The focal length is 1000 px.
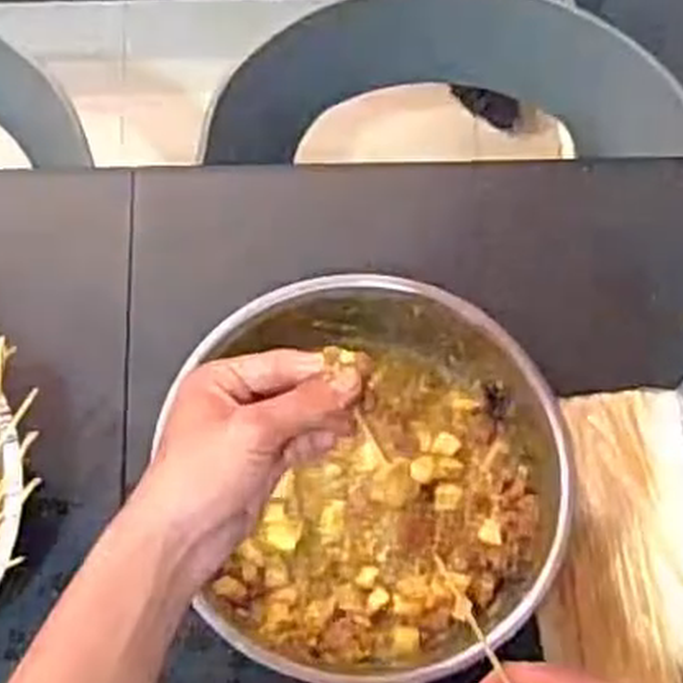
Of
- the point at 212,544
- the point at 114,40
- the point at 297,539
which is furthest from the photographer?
the point at 114,40

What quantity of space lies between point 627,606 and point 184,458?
0.432 metres

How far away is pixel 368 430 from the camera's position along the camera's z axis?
2.473 feet

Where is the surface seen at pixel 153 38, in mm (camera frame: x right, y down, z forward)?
(-331, -529, 1770)

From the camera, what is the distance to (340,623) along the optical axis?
70.0cm

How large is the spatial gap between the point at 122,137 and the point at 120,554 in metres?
1.432

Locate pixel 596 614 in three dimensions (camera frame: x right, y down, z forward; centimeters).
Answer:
(18.7, 20.1, 72.9)

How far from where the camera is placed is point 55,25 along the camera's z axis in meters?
1.771

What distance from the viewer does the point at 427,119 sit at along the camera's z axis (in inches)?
66.11

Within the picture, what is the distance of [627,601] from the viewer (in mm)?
731

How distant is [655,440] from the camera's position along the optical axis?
2.521 ft

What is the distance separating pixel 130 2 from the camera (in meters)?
1.785

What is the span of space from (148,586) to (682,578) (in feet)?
1.501

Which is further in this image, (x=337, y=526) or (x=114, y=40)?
(x=114, y=40)

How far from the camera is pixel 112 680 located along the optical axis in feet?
1.356

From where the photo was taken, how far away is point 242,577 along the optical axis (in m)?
0.707

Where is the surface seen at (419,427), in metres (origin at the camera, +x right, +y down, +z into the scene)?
(0.059, 0.067, 0.760)

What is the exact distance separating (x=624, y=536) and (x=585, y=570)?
40 millimetres

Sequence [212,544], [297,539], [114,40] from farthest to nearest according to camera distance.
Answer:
[114,40], [297,539], [212,544]

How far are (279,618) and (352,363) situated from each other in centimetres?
30.1

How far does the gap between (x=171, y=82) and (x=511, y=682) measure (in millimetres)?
1484

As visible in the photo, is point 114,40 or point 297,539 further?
point 114,40
